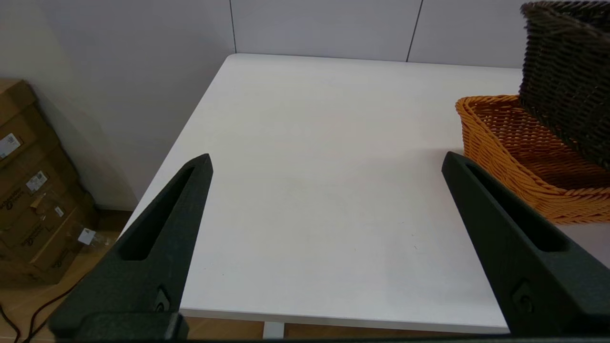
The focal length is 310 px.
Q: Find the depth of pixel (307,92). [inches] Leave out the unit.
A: 22.7
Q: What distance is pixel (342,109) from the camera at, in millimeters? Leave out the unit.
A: 539
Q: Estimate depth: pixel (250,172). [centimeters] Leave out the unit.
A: 40.9
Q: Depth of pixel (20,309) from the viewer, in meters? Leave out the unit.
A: 0.948
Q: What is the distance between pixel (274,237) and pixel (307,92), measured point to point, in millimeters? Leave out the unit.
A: 331
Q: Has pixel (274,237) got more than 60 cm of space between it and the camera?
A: No
